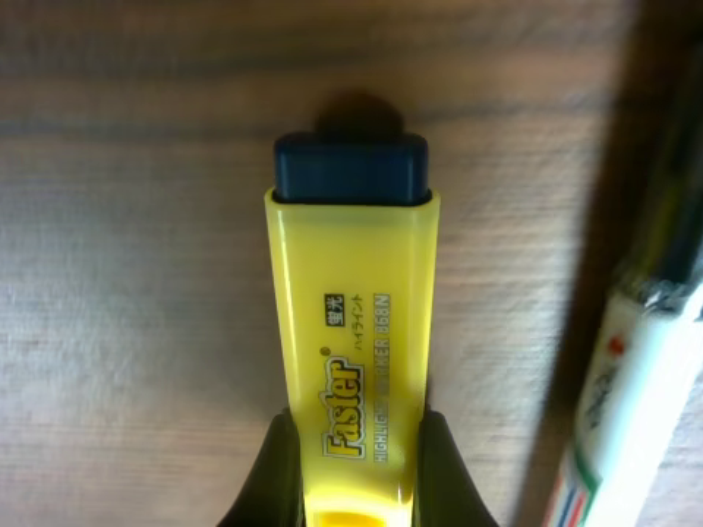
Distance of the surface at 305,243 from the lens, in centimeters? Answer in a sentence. From where the picture was taken, the surface at 305,243 is about 6.9 centimeters away.
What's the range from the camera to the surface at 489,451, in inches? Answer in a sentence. Measured from the camera, the surface at 489,451 is 4.1 inches away.
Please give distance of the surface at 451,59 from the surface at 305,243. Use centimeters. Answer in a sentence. The straight-line distance between the surface at 451,59 and the surface at 305,243 is 3.5 centimeters.
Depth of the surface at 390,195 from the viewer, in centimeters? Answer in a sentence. The estimated depth of the surface at 390,195 from the camera is 6.6 centimeters.
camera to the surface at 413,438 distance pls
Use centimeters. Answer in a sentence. The surface at 413,438 sits 8.4 centimeters from the camera.
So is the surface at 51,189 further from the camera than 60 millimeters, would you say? yep
